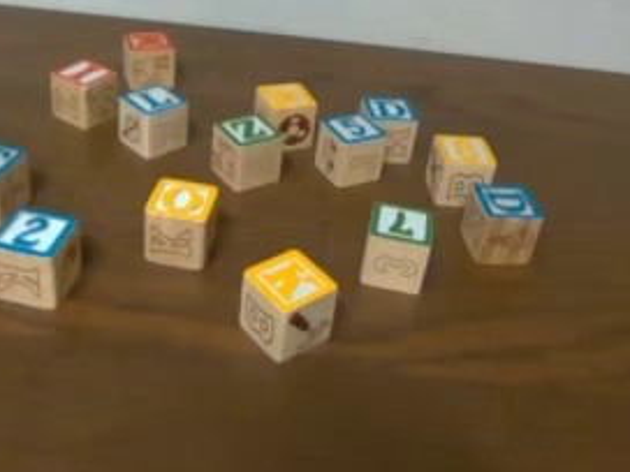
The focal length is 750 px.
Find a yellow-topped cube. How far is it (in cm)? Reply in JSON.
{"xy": [464, 163], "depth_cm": 42.0}
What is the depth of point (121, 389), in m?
0.30
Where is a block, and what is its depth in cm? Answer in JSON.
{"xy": [288, 292], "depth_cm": 31.2}
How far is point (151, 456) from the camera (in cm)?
27.5
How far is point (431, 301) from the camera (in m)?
0.36
